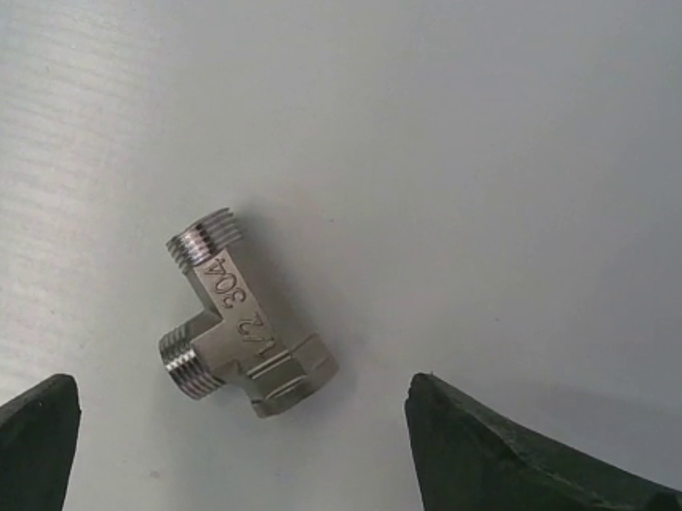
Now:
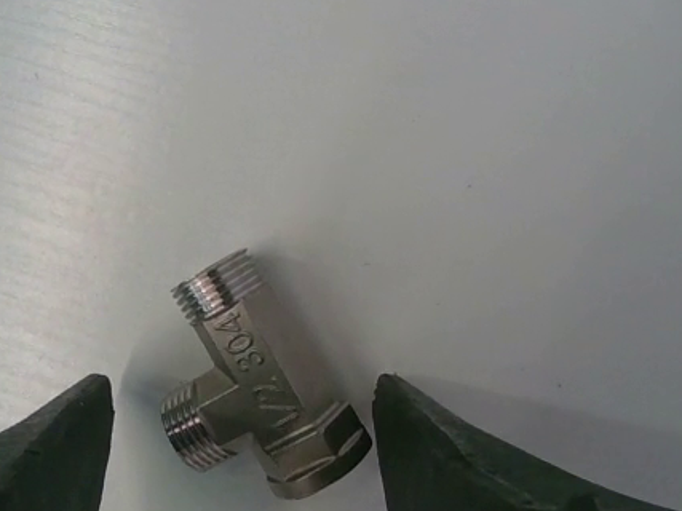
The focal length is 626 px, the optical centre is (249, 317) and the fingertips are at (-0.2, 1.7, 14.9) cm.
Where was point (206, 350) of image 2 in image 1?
[196, 293]
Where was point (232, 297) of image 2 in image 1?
[216, 246]
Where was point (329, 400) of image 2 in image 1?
[302, 329]
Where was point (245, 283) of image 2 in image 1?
[227, 234]
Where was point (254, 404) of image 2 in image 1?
[238, 336]
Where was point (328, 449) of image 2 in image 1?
[300, 370]
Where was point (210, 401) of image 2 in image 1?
[201, 336]
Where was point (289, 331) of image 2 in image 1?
[267, 273]
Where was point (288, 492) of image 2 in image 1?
[268, 410]
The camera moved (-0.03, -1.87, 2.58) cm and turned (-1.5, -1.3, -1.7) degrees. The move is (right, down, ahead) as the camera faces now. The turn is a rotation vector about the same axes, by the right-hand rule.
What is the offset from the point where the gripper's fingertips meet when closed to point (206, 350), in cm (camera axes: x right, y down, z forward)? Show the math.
Same point in image 1: (196, 293)
Lens distortion: small
With the camera's turn undone = (196, 293) rotated by (1.5, 1.3, 1.7) degrees = (211, 275)
Shift in y = 275 − 350 = -75 px
Pixels from centre = 275 − 317 = -42 px
Depth = (focal length × move down − pixels from centre × move ahead) / shift = (626 × (-1.87) − (-42) × 2.58) / (-75) = (-1170.62 − (-108.36)) / (-75) = -1062.26 / (-75) = 14.2 cm
Right of the camera = (x − centre x) × depth / focal length = (206 − 249) × 14.2 / 626 = -1.0 cm
Down from the camera = (y − centre y) × depth / focal length = (350 − 317) × 14.2 / 626 = 0.7 cm
Offset = (right, down, depth) − fingertips = (-1.0, 0.7, 14.2) − (-0.2, 1.7, 14.9) = (-0.8, -1.0, -0.7) cm
Between the fingers? maybe
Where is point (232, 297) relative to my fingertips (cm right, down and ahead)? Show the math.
Same point in image 1: (216, 246)
Lens distortion: small
With the camera's turn undone = (216, 246) rotated by (1.5, 1.3, 1.7) degrees = (233, 229)
Shift in y = 229 − 297 = -68 px
Pixels from centre = 229 − 317 = -88 px
Depth = (focal length × move down − pixels from centre × move ahead) / shift = (626 × (-1.87) − (-88) × 2.58) / (-68) = (-1170.62 − (-227.04)) / (-68) = -943.58 / (-68) = 13.9 cm
Right of the camera = (x − centre x) × depth / focal length = (232 − 249) × 13.9 / 626 = -0.4 cm
Down from the camera = (y − centre y) × depth / focal length = (297 − 317) × 13.9 / 626 = -0.4 cm
Offset = (right, down, depth) − fingertips = (-0.4, -0.4, 13.9) − (-0.2, 1.7, 14.9) = (-0.2, -2.1, -1.0) cm
Between the fingers? no
